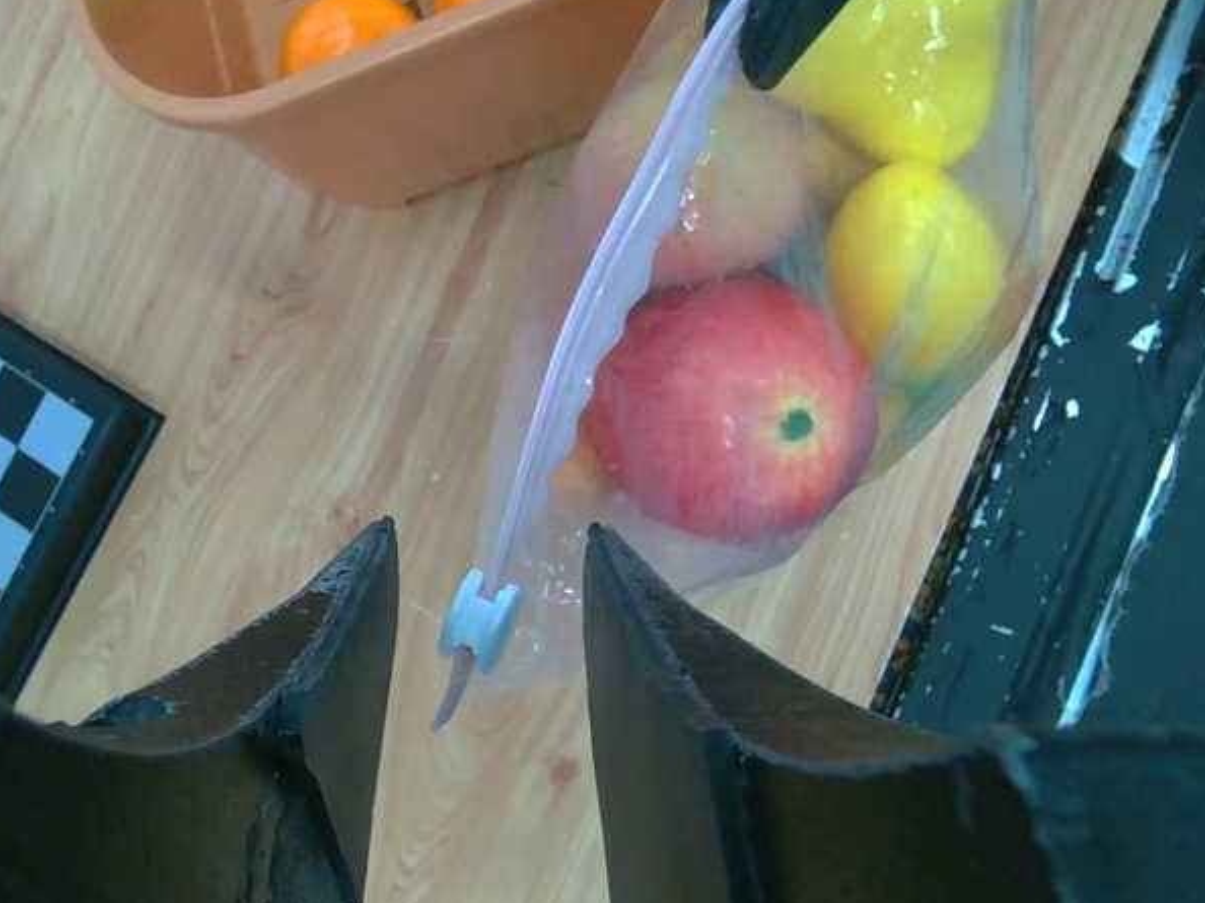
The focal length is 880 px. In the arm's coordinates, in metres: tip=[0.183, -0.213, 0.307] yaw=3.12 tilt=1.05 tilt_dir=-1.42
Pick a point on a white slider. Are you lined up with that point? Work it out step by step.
White slider: pixel (479, 621)
Spot straight below the gripper: (492, 539)
Gap right in the image ≈ -0.002 m
Gap up in the image ≈ -0.014 m
Image right, in the arm's axes = (cos(yaw), sin(yaw)) = (cos(3.12), sin(3.12)) = (-1.000, 0.022)
Image up, in the arm's axes = (-sin(yaw), cos(yaw)) = (-0.022, -1.000)
Move = gap right × image right + gap up × image up = -0.002 × (-1.000, 0.022) + (-0.014) × (-0.022, -1.000) = (0.002, 0.014) m
New position = tip + move = (0.183, -0.213) + (0.002, 0.014) = (0.185, -0.199) m
Distance to move = √(0.002² + 0.014²) = 0.014 m
Lined up (within 0.02 m)? 0.014 < 0.02, so yes
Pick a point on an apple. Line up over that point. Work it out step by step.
Apple: pixel (731, 423)
Spot straight below the gripper: (492, 539)
Gap right in the image ≈ 0.038 m
Gap up in the image ≈ 0.032 m
Image right, in the arm's axes = (cos(yaw), sin(yaw)) = (cos(3.12), sin(3.12)) = (-1.000, 0.022)
Image up, in the arm's axes = (-sin(yaw), cos(yaw)) = (-0.022, -1.000)
Move = gap right × image right + gap up × image up = 0.038 × (-1.000, 0.022) + 0.032 × (-0.022, -1.000) = (-0.039, -0.031) m
New position = tip + move = (0.183, -0.213) + (-0.039, -0.031) = (0.144, -0.244) m
Distance to move = √((-0.039)² + (-0.031)²) = 0.050 m
Lined up to begin with (within 0.02 m)? 0.050 ≥ 0.02, so no
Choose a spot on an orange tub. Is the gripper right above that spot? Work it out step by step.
Orange tub: pixel (479, 88)
Spot straight below the gripper: (492, 539)
Gap right in the image ≈ -0.058 m
Gap up in the image ≈ 0.185 m
Image right, in the arm's axes = (cos(yaw), sin(yaw)) = (cos(3.12), sin(3.12)) = (-1.000, 0.022)
Image up, in the arm's axes = (-sin(yaw), cos(yaw)) = (-0.022, -1.000)
Move = gap right × image right + gap up × image up = -0.058 × (-1.000, 0.022) + 0.185 × (-0.022, -1.000) = (0.054, -0.186) m
New position = tip + move = (0.183, -0.213) + (0.054, -0.186) = (0.237, -0.399) m
Distance to move = √(0.054² + (-0.186)²) = 0.194 m
Lined up (within 0.02 m)? 0.194 ≥ 0.02, so no
